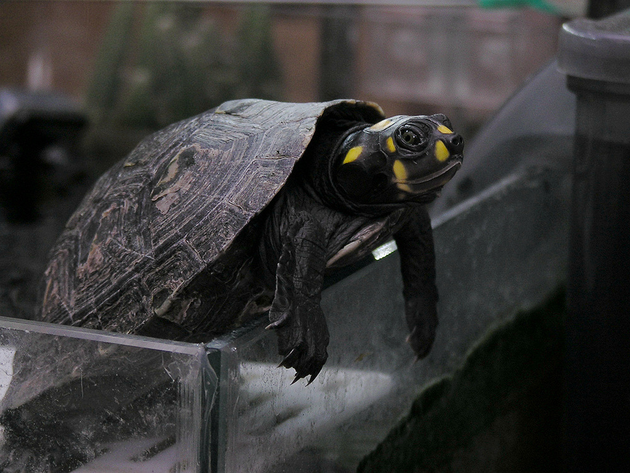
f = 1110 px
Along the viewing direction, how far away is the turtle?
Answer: 57.2 centimeters.
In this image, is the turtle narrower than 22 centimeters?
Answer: Yes.
